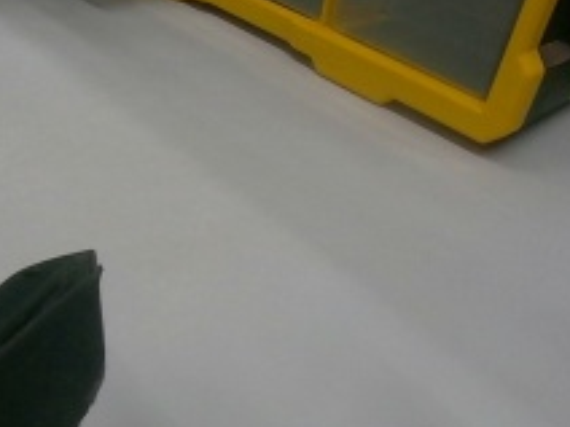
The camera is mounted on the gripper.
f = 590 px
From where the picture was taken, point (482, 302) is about 21.9cm away.
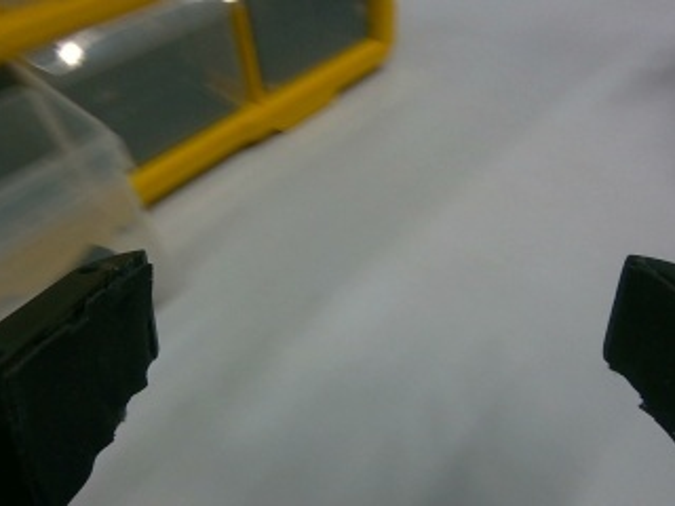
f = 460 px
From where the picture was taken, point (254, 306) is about 23.2cm away.
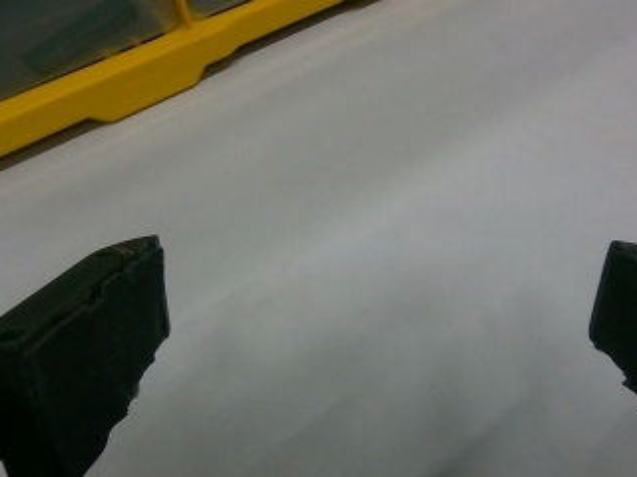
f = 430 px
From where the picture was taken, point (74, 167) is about 20.7cm away.
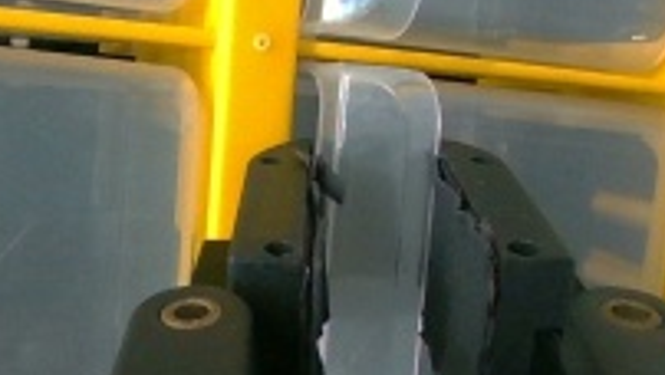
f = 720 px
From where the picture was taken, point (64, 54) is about 9.5cm away.
